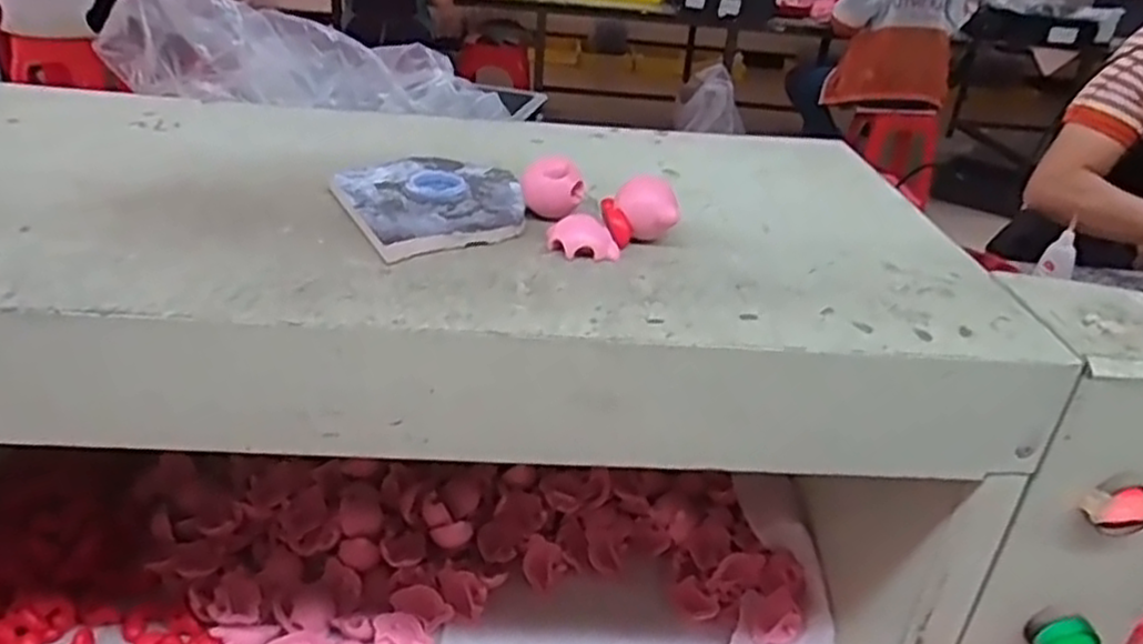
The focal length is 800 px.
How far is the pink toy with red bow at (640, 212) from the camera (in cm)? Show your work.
Endpoints: (608, 229), (675, 193)
Real size ≈ 3.5 cm
Size in pixels = √((675 − 608)² + (229 − 193)²) = 76 px
Depth = focal length × real size ÷ size in pixels = 800 × 3.5 ÷ 76 = 36.8 cm
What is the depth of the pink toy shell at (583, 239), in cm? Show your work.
Endpoints: (546, 246), (620, 250)
Real size ≈ 3.3 cm
Size in pixels = √((620 − 546)² + (250 − 246)²) = 74 px
Depth = focal length × real size ÷ size in pixels = 800 × 3.3 ÷ 74 = 35.7 cm
